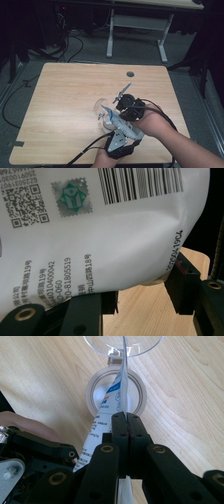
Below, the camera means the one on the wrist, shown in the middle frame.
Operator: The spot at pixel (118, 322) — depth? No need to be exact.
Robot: roughly 20 cm
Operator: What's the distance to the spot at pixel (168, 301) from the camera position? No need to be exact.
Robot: roughly 23 cm
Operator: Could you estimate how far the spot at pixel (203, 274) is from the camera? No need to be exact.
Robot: roughly 28 cm
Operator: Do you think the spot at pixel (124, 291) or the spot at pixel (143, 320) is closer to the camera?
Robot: the spot at pixel (143, 320)
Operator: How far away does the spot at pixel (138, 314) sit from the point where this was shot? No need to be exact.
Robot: roughly 21 cm
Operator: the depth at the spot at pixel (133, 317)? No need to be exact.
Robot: roughly 20 cm
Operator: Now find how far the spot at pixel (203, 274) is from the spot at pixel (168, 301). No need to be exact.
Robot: roughly 11 cm
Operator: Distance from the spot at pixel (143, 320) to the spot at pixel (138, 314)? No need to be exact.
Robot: roughly 1 cm
